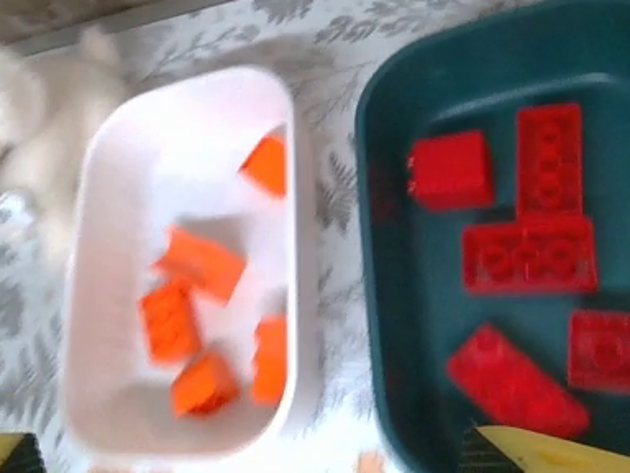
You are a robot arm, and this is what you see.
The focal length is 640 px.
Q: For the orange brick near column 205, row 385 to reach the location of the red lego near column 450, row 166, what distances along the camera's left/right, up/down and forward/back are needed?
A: right by 13.8 cm / up by 12.9 cm / back by 2.7 cm
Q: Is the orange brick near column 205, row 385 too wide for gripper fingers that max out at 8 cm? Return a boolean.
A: false
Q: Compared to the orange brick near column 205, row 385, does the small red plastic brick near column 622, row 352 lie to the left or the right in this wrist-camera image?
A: right
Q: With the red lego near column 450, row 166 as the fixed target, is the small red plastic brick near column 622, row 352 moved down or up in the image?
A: up
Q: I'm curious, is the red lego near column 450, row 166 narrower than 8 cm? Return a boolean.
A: true
